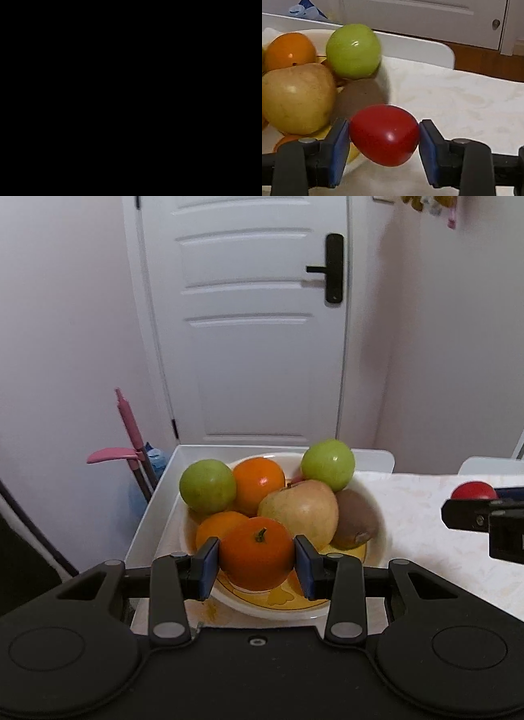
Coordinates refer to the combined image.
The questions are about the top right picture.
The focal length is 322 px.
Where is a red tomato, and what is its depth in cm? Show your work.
Pixel: (383, 134)
Endpoints: (354, 114), (414, 152)
Span in the image = √((414 - 354)² + (152 - 114)²) = 71 px
Actual span ≈ 3.1 cm
Depth = focal length · actual span / span in the image = 322 · 3.1 / 71 = 14.1 cm
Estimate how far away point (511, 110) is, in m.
0.303
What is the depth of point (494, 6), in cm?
126.1
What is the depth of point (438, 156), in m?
0.101
